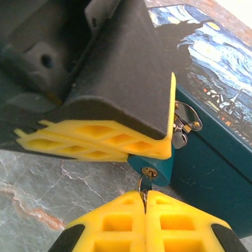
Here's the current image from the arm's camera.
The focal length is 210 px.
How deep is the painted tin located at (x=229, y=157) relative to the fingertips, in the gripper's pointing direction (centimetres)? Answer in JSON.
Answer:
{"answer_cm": 2.2}
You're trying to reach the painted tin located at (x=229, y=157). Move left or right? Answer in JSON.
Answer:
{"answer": "right"}
